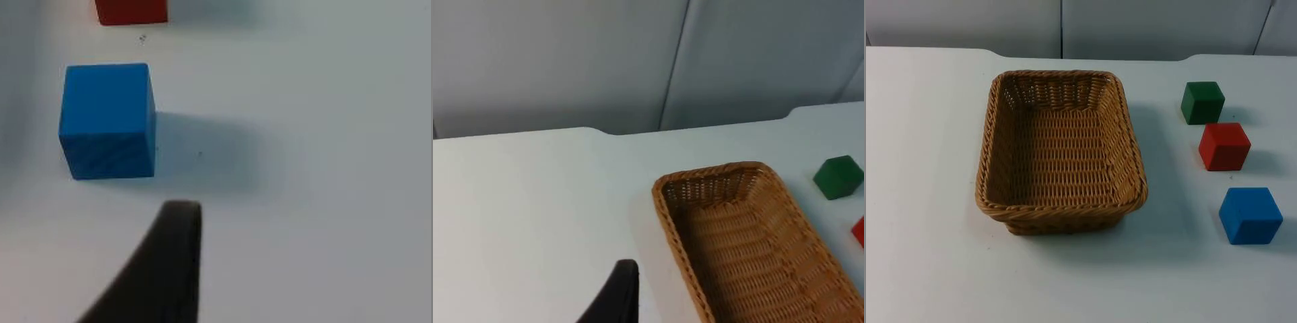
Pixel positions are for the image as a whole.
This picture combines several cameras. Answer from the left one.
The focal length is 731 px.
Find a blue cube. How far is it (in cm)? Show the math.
Position in the image: (109, 119)
Opposite edges: (106, 65), (106, 178)
Size in pixels = 178 - 65 = 113 px
Actual size ~ 6.9 cm
Distance = focal length * actual size / size in pixels = 731 * 6.9 / 113 = 44.6 cm
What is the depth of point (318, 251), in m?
0.418
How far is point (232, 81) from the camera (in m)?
0.502
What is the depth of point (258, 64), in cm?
51.1
